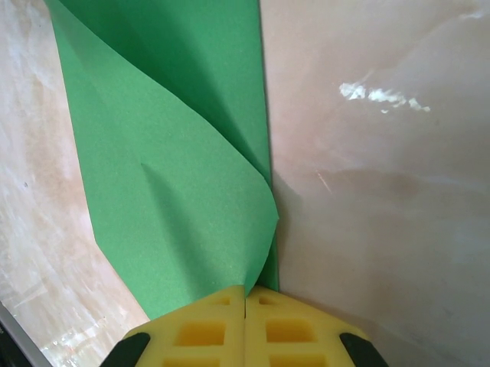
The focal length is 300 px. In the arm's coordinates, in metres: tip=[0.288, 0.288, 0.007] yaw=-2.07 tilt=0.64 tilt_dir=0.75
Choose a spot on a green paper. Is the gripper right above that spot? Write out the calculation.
Green paper: at (164, 78)
Going straight down, the gripper lands at: (247, 300)
Gap right in the image ≈ -0.022 m
Gap up in the image ≈ 0.066 m
Image right, in the arm's axes = (cos(yaw), sin(yaw)) = (cos(-2.07), sin(-2.07)) = (-0.479, -0.878)
Image up, in the arm's axes = (-sin(yaw), cos(yaw)) = (0.878, -0.479)
Move = gap right × image right + gap up × image up = -0.022 × (-0.479, -0.878) + 0.066 × (0.878, -0.479) = (0.068, -0.012) m
New position = tip + move = (0.288, 0.288) + (0.068, -0.012) = (0.356, 0.276) m
Distance to move = √(0.068² + (-0.012)²) = 0.069 m
Lined up (within 0.02 m)? 0.069 ≥ 0.02, so no
